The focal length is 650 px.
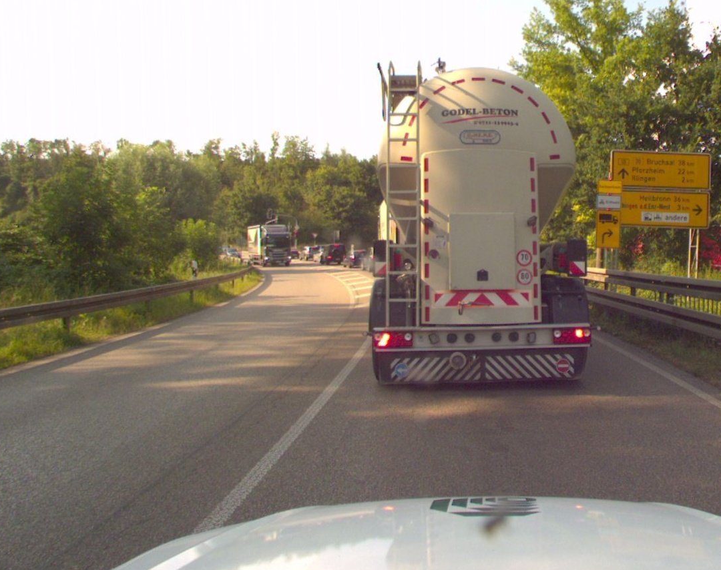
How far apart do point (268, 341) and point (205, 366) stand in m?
2.52

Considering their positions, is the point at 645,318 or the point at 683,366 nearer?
the point at 683,366

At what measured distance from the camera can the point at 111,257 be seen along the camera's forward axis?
19769mm

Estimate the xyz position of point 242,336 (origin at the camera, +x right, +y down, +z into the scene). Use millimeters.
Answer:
(-2095, 940, 12976)

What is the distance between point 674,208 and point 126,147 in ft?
143

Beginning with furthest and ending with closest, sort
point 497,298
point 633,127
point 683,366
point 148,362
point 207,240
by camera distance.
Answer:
point 207,240 → point 633,127 → point 148,362 → point 683,366 → point 497,298

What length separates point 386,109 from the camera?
7.86 metres

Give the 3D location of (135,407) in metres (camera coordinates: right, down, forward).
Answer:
(-2.19, 1.22, 7.18)

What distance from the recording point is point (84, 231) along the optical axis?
19.3 metres

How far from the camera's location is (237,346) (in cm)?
1148

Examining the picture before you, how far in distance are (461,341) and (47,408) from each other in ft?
14.1

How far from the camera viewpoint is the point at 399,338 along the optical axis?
7.25 m

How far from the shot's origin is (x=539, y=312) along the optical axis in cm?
708

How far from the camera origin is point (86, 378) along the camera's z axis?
9149 millimetres

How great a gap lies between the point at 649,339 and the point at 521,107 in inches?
185

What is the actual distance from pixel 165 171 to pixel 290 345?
41.4 meters

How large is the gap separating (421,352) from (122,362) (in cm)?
516

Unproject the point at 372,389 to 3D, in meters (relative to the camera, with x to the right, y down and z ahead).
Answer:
(0.20, 1.14, 7.41)

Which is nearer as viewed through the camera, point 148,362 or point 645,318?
point 148,362

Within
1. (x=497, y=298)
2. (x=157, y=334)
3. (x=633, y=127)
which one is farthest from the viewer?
(x=633, y=127)

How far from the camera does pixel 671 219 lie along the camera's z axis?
16.4 metres

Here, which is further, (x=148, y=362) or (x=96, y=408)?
(x=148, y=362)

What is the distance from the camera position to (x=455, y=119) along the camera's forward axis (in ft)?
24.2
